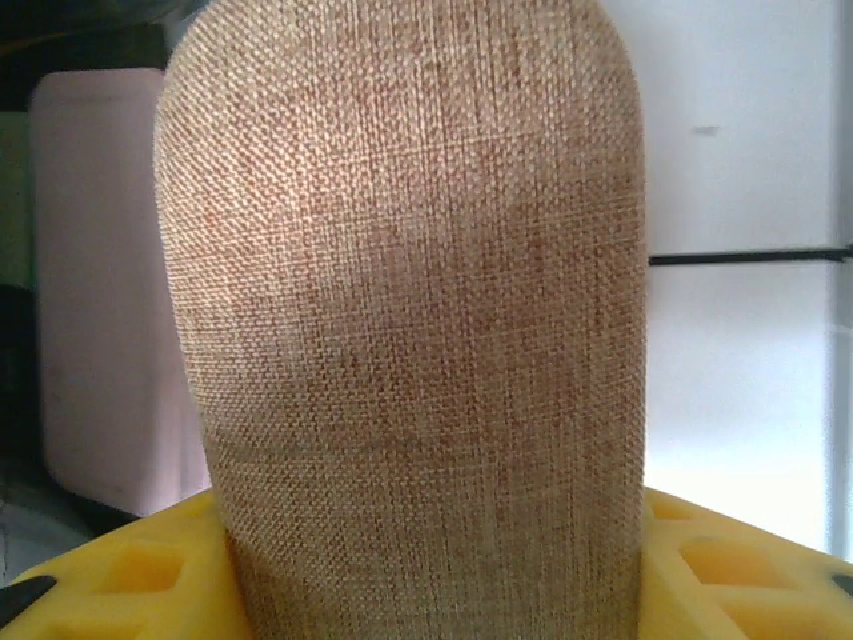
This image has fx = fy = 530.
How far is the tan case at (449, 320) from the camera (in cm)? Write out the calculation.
Physical span ≈ 5.5 cm
Endpoints: (177, 320), (644, 320)
Span in pixels = 644 - 177 = 467 px
Depth = focal length · physical span / span in pixels = 530 · 5.5 / 467 = 6.2 cm
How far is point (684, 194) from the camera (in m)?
0.174
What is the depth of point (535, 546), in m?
0.062
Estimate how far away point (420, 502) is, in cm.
6.1
